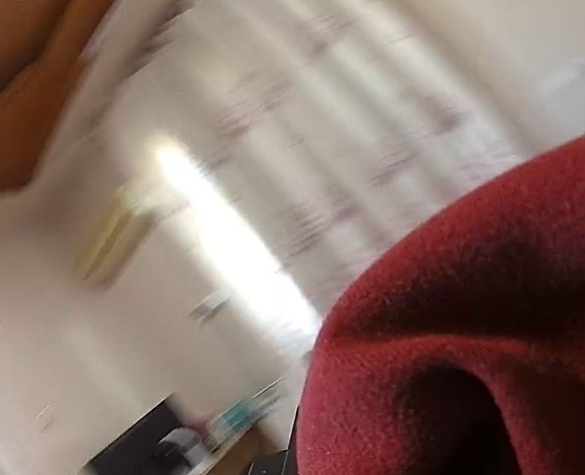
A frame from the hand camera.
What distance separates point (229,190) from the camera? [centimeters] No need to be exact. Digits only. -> 222
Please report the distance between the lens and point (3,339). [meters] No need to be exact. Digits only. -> 2.10
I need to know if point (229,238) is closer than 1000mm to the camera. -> No.
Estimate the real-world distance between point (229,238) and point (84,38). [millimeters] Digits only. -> 1312
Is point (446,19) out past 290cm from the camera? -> No.
